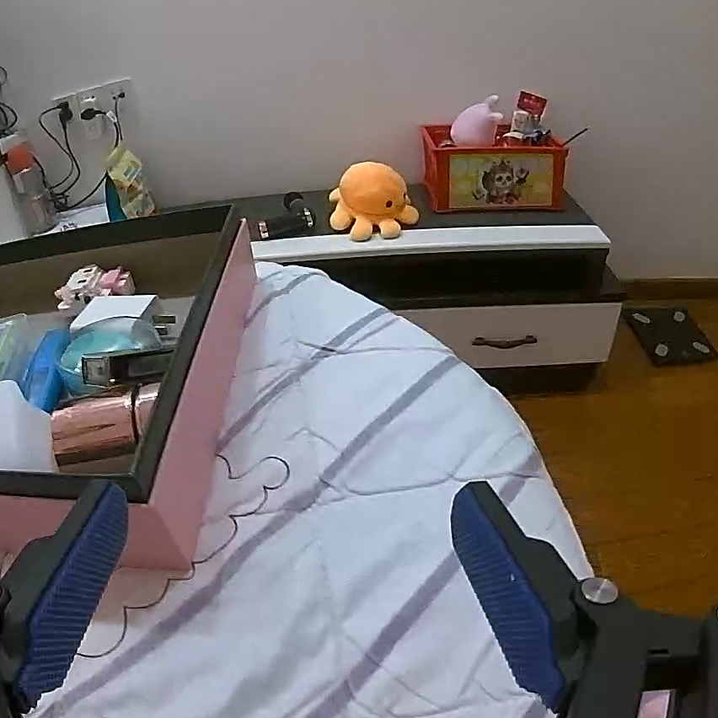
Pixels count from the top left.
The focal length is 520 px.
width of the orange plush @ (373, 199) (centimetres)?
17.1 cm

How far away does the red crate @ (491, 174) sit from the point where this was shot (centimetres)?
105.1 cm

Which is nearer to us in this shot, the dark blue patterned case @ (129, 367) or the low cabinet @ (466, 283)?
the dark blue patterned case

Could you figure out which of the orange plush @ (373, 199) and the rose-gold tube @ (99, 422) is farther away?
the orange plush

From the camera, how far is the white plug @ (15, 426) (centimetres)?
20.1 cm

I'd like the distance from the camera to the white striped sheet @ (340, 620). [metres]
0.167 m

